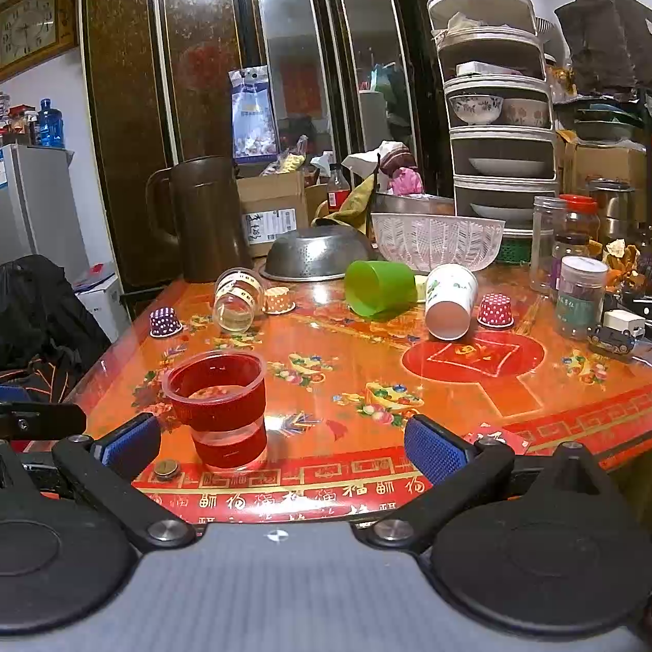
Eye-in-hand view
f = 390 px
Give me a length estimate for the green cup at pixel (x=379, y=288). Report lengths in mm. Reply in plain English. The estimate for the length of the green cup at pixel (x=379, y=288) is 99 millimeters.
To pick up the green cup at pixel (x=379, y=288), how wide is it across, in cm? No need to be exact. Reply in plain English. To grasp the green cup at pixel (x=379, y=288), the gripper must open about 7 centimeters.
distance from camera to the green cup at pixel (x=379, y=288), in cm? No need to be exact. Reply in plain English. The green cup at pixel (x=379, y=288) appears at a camera distance of 47 centimeters.
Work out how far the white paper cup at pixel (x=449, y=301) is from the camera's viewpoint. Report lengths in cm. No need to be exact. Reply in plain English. The estimated depth of the white paper cup at pixel (x=449, y=301) from the camera is 38 centimeters.
